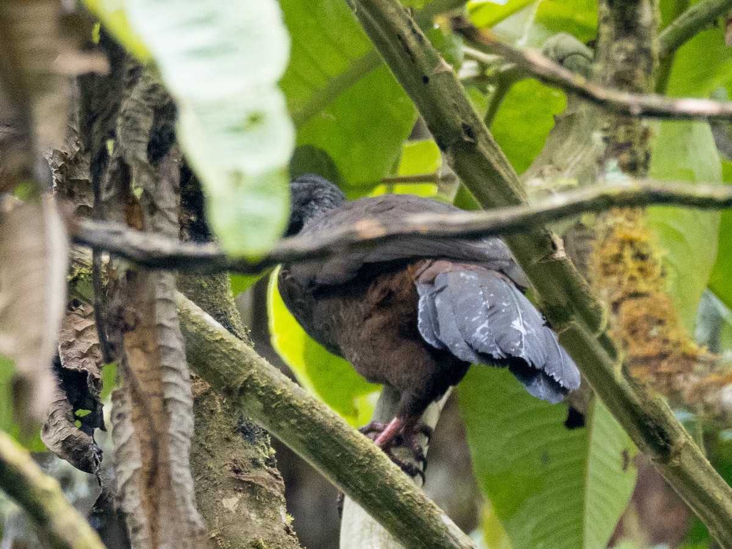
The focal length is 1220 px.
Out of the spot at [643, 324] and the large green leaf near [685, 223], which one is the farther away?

The large green leaf near [685, 223]

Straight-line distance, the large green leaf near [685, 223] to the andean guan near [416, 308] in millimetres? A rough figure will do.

306 millimeters

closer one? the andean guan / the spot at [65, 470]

The spot at [65, 470]

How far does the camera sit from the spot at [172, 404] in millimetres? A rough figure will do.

788 millimeters

